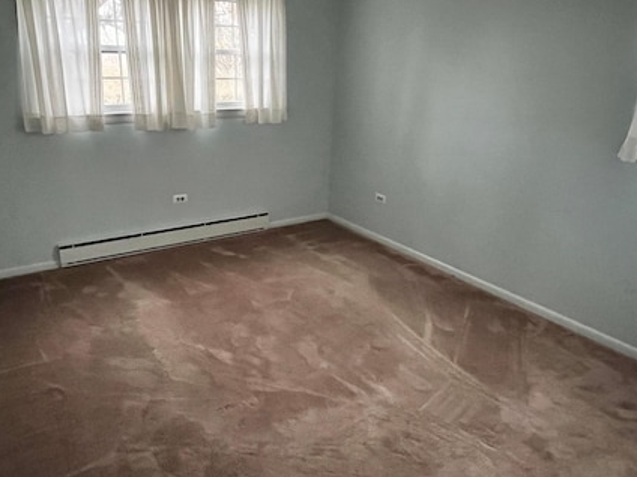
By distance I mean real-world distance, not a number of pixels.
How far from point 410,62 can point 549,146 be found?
138 cm

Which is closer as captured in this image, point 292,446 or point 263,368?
point 292,446

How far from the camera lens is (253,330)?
2.93 m

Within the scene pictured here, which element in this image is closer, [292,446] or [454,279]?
[292,446]

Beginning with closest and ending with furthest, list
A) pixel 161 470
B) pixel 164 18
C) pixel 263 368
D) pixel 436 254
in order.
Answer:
pixel 161 470 → pixel 263 368 → pixel 164 18 → pixel 436 254

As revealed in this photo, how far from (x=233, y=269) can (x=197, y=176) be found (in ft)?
3.21

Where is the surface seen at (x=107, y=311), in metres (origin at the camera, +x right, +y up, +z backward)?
(-1.46, -0.50, -3.02)

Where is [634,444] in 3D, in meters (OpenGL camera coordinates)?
(1.43, -0.94, -2.29)

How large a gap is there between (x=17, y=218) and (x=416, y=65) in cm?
347

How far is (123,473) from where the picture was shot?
1.86 metres

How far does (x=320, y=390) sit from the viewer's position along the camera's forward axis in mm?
2435

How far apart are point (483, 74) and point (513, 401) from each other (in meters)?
2.27

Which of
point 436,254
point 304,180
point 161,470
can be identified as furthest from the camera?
point 304,180

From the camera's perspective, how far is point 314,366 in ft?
8.62

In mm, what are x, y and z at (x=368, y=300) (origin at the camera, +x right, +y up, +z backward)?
(351, -452, -3424)

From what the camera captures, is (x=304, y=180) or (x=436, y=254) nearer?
(x=436, y=254)

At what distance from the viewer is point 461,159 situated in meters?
3.72

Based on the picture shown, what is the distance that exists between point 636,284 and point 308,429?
2146mm

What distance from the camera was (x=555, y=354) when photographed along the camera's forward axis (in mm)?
2938

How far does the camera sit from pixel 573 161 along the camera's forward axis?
3068 mm

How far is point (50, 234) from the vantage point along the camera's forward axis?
3.49m

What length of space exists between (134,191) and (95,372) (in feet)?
5.96

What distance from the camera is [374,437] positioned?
2.17m
